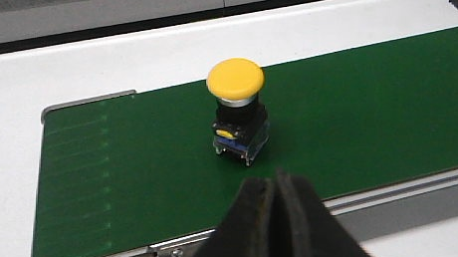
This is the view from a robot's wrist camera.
Set the gripper width for the yellow button at x=236, y=79: how wide is it? No need to be exact. Tell me briefly. -> Best guess: 37 mm.
